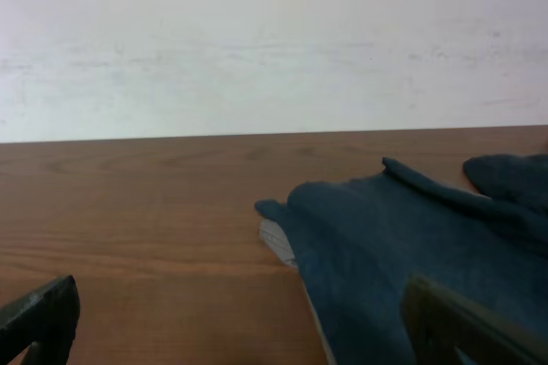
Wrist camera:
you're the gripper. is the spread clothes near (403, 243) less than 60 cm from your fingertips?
Yep.
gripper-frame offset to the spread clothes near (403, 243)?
Right by 15.4 cm, down by 11.0 cm and forward by 18.4 cm.
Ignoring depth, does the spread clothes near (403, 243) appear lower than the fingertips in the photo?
Nope.
